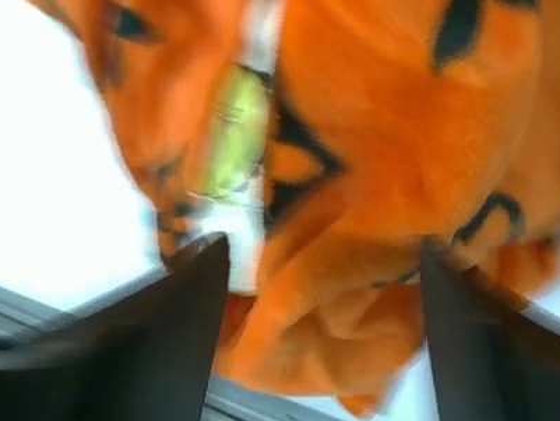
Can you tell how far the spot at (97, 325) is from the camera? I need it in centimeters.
approximately 8.8 centimeters
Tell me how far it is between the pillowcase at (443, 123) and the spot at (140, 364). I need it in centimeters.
approximately 10.0 centimeters
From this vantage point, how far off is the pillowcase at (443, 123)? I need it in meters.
approximately 0.147 meters
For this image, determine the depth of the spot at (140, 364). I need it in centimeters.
approximately 8.9 centimeters
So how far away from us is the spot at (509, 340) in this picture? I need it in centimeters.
approximately 7.5 centimeters
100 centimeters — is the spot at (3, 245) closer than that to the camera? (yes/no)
yes
